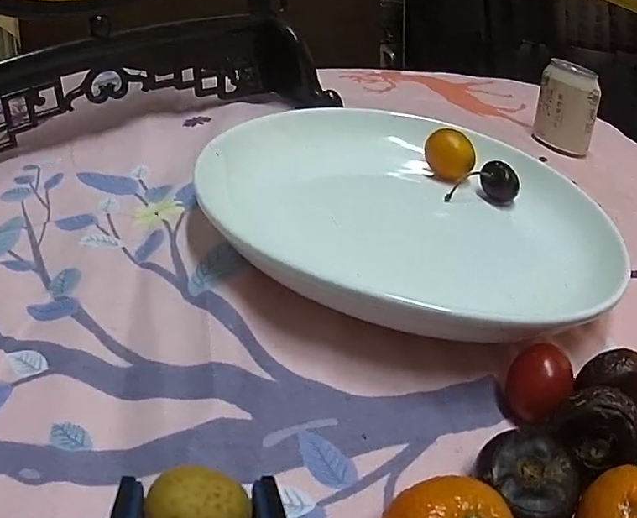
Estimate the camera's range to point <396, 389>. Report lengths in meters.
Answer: 0.204m.
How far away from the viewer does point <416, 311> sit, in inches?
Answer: 7.4in.
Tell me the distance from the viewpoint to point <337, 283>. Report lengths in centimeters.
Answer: 19.4cm.
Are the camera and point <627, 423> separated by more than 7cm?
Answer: Yes.
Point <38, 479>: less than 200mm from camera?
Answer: Yes.
